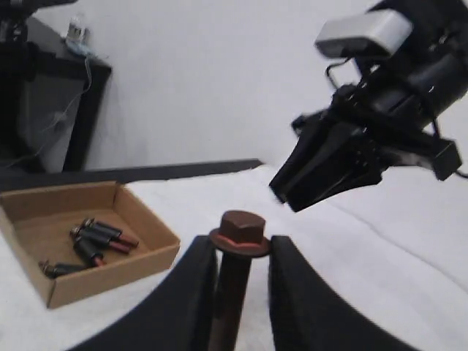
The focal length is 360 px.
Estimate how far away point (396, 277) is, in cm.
65.6
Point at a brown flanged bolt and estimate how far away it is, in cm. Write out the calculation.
Location: (239, 238)
Edges: (238, 328), (239, 211)
Size in pixels = sqrt((239 - 238)**2 + (328 - 211)**2) = 117 px
Physical size ~ 3.6 cm
Depth = focal length * physical size / size in pixels = 360 * 3.6 / 117 = 11.1 cm
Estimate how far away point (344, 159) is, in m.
0.274
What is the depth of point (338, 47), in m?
0.286
